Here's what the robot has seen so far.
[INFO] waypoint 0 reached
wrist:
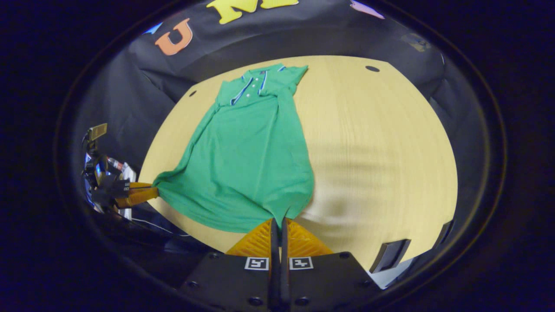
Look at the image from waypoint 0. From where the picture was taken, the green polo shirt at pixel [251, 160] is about 263 mm away.
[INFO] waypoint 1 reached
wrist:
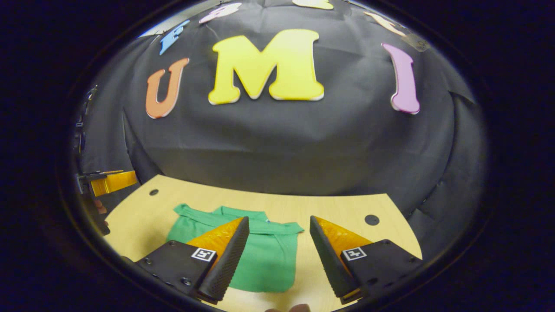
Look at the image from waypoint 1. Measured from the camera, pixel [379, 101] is 302 mm away.
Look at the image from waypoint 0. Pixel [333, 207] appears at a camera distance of 187 mm.
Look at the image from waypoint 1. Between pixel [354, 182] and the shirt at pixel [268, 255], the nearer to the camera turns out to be the shirt at pixel [268, 255].
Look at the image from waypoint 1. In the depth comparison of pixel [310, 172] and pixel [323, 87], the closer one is pixel [323, 87].
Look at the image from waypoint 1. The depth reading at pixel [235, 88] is 358 mm.
